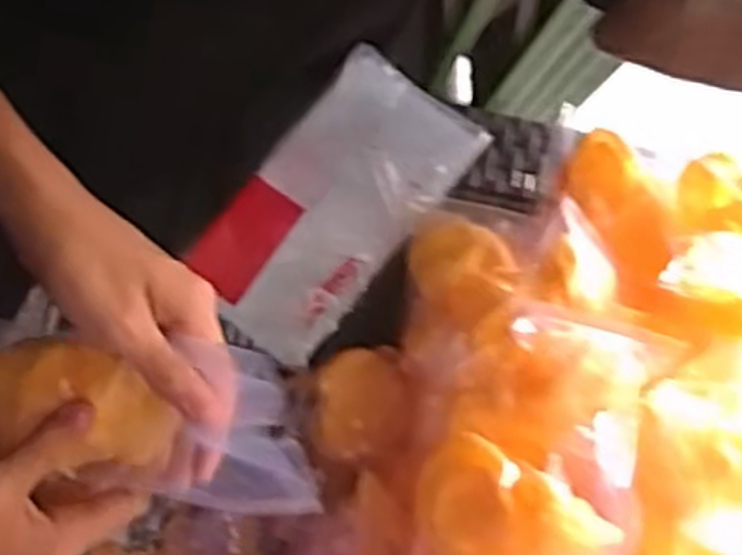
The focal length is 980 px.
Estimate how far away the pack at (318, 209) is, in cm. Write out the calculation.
Endpoints: (427, 93), (233, 330)
True size ≈ 20.7 cm
Apparent size = √((427 - 233)² + (330 - 93)²) = 306 px
Distance = focal length · true size / apparent size = 980 · 20.7 / 306 = 66.3 cm
